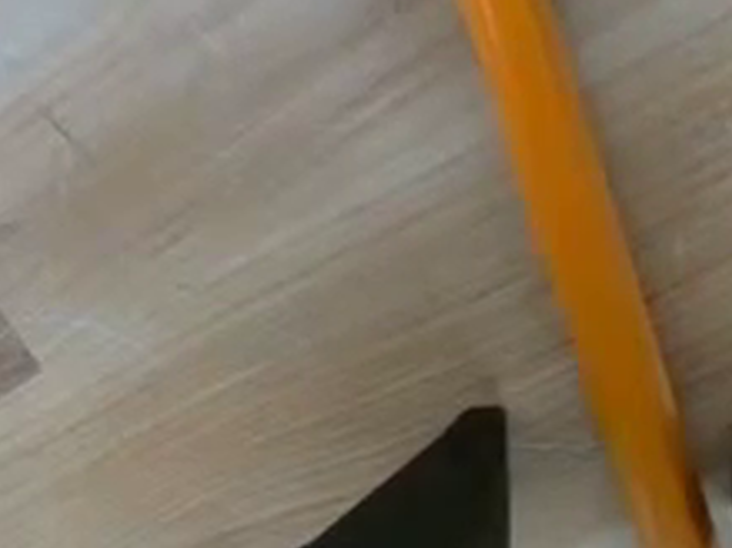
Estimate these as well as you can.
The point at x=576, y=135 and the orange pencil near x=576, y=268 sit about 0.4 inches from each other.
The estimated depth of the orange pencil near x=576, y=268 from the camera is 3.4 inches.
The estimated depth of the point at x=653, y=419 from the camera is 3.5 inches.
The camera depth at the point at x=516, y=335 is 3.6 inches.
